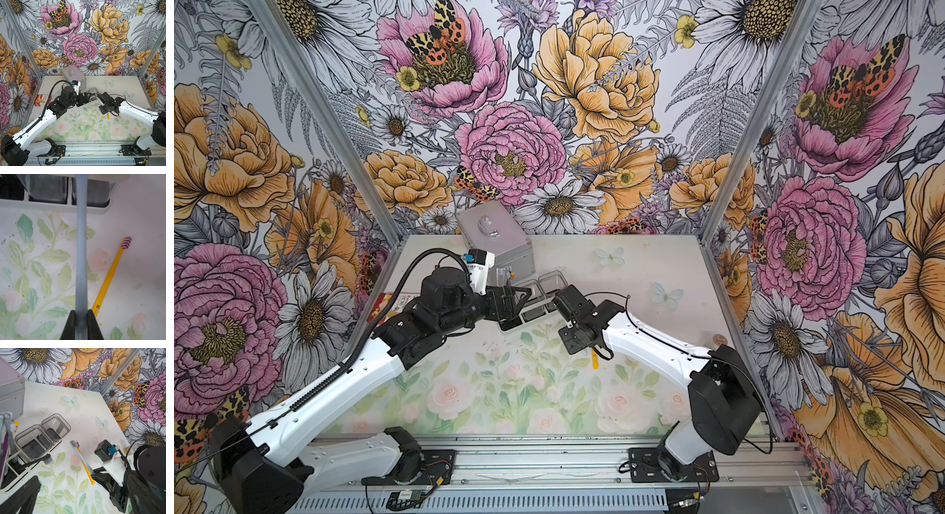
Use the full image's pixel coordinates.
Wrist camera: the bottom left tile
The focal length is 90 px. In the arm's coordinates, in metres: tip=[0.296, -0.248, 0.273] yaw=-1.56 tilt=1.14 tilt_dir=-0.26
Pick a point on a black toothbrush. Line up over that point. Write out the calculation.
Black toothbrush: pixel (32, 462)
Spot straight below the gripper: (40, 490)
Offset right in the image ≈ -0.047 m
Offset up in the image ≈ 0.048 m
Image right, in the arm's axes = (cos(yaw), sin(yaw)) = (cos(-1.56), sin(-1.56)) = (0.011, -1.000)
Image up, in the arm's axes = (-sin(yaw), cos(yaw)) = (1.000, 0.011)
Move = offset right · image right + offset up · image up = -0.047 · (0.011, -1.000) + 0.048 · (1.000, 0.011) = (0.047, 0.048) m
Goal = tip + move = (0.296, -0.248) + (0.047, 0.048) = (0.343, -0.200) m
Distance to move = √(0.047² + 0.048²) = 0.067 m
Lined up to begin with (within 0.02 m)? 0.067 ≥ 0.02, so no
